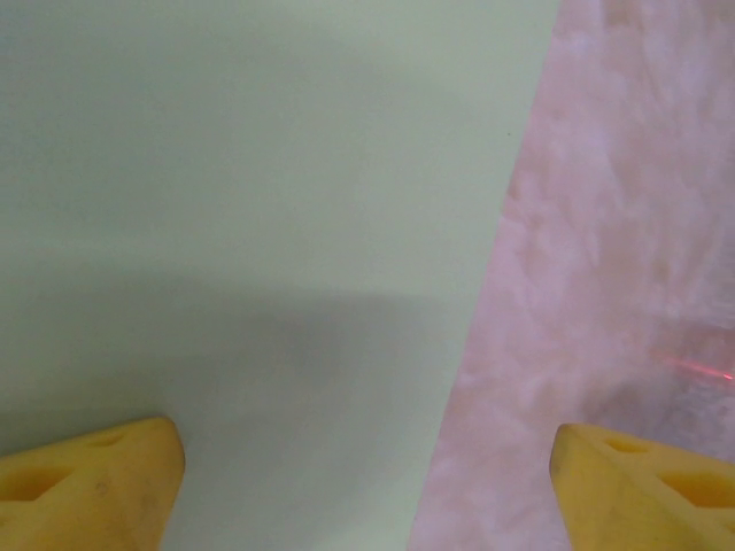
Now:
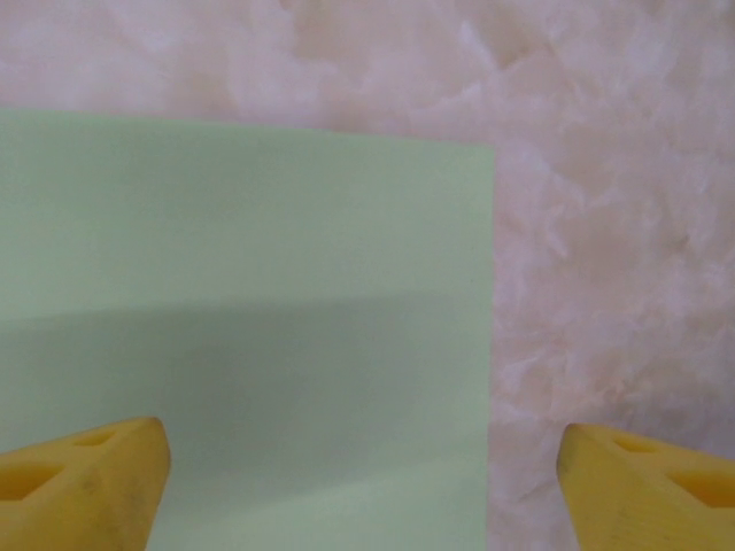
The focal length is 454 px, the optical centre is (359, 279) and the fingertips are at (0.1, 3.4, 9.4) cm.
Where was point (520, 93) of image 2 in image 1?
[610, 66]
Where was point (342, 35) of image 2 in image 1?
out of view
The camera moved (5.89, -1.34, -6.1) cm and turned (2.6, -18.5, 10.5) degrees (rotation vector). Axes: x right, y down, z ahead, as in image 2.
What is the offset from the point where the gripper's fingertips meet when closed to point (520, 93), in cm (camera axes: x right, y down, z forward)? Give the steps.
Same point in image 1: (610, 66)
Lens distortion: small
With the camera's turn undone = (610, 66) rotated by (-2.6, 18.5, -10.5) degrees = (782, -29)
Shift in x = 782 − 520 = 262 px
Pixels from centre = 782 − 359 = 423 px
Depth = (focal length × move right − pixels from centre × move ahead) / shift = (454 × 5.89 − 423 × (-6.1)) / 262 = (2674.06 − (-2580.3)) / 262 = 5254.36 / 262 = 20.1 cm
Right of the camera ≈ 7.2 cm
Down from the camera ≈ -8.3 cm
From the fingertips = (right, down, depth) − fingertips = (7.2, -8.3, 20.1) − (0.1, 3.4, 9.4) = (7.1, -11.7, 10.7) cm
Between the fingers? no
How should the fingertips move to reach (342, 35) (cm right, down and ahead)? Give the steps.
Same point in image 1: out of view, so can't triangulate
Depth ≈ 17.0 cm
Right of the camera ≈ -0.6 cm
Down from the camera ≈ -9.3 cm
From the fingertips = (right, down, depth) − fingertips = (-0.6, -9.3, 17.0) − (0.1, 3.4, 9.4) = (-0.7, -12.7, 7.6) cm
Between the fingers? no
